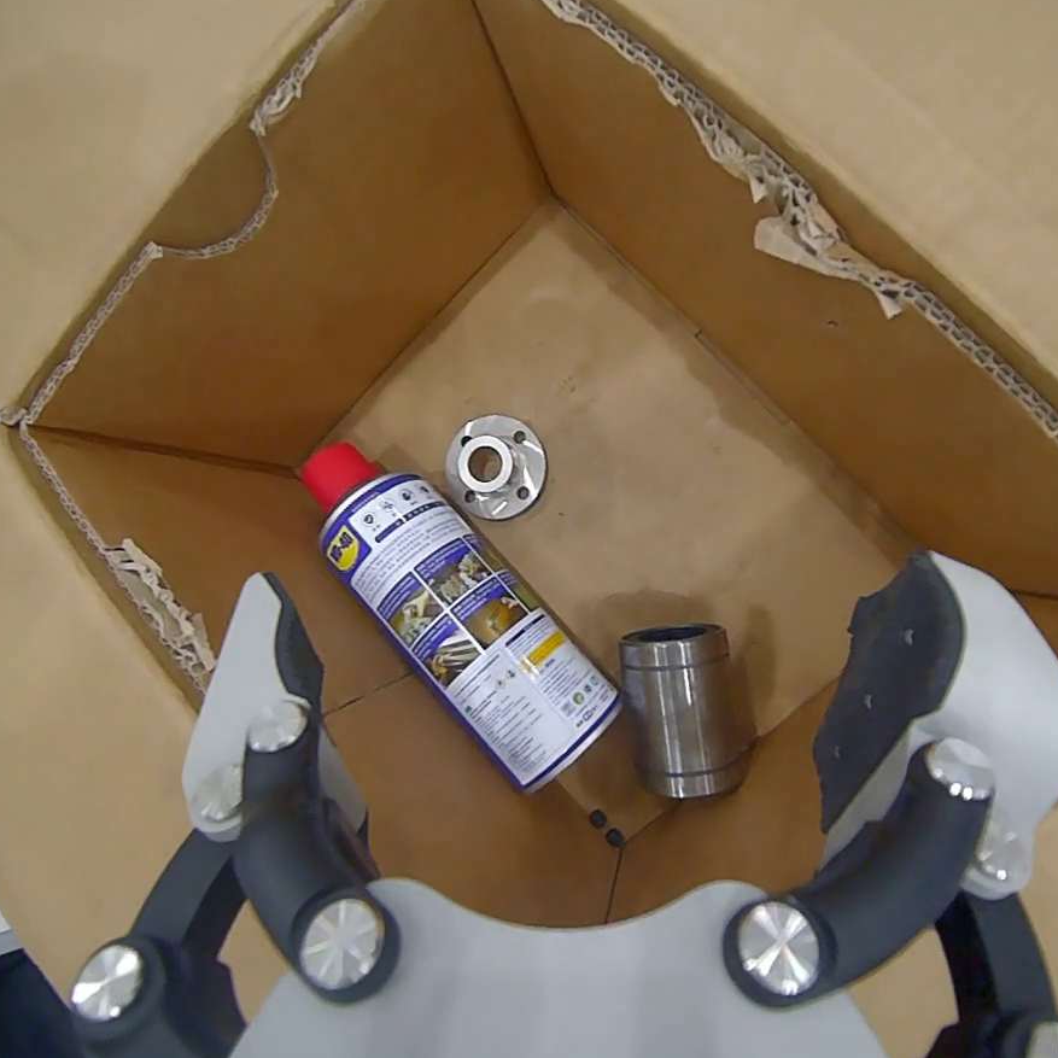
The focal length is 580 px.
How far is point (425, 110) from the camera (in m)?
0.198
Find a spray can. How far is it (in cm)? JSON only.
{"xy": [469, 625], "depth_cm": 25.8}
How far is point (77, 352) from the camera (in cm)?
18.8
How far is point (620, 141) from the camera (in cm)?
19.4
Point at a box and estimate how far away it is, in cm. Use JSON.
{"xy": [834, 258], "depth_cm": 14.6}
